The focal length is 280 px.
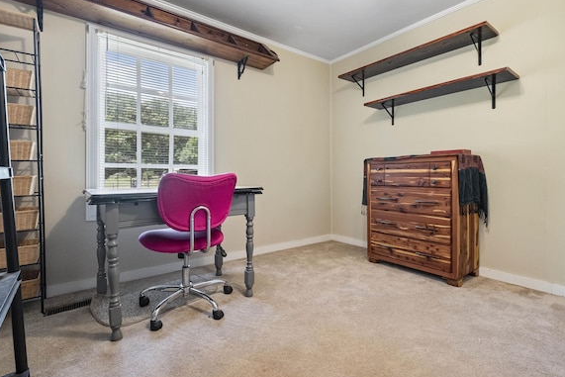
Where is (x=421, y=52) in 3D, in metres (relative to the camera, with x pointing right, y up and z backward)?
(1.43, 1.40, -2.81)

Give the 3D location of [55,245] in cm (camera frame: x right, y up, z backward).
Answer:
(-183, -46, -230)

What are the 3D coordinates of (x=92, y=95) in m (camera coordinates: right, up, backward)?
(-1.62, 0.80, -2.40)

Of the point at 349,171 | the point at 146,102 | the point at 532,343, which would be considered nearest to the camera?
the point at 532,343

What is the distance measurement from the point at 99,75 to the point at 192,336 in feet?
7.43

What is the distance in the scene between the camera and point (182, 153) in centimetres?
292

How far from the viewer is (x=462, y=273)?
2.38 m

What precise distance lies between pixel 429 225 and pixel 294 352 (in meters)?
1.69

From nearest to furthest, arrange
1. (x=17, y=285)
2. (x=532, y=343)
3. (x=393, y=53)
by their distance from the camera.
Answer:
(x=17, y=285)
(x=532, y=343)
(x=393, y=53)

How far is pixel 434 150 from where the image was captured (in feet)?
9.51

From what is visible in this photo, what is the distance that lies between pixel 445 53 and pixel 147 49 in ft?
9.73

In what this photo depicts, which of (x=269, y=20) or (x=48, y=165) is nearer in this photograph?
(x=48, y=165)

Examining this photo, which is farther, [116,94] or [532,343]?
[116,94]

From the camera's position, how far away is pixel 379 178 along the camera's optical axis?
2885 mm

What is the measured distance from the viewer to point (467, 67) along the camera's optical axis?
2643mm

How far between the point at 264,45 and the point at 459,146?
2.48 meters

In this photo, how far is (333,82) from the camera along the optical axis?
4033 millimetres

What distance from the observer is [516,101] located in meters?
2.36

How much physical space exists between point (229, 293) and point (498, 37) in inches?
128

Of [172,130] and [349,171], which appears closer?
[172,130]

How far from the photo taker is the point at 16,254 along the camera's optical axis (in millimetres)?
1274

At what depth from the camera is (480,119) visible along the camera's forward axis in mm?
2575

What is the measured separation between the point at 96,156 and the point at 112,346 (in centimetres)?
157
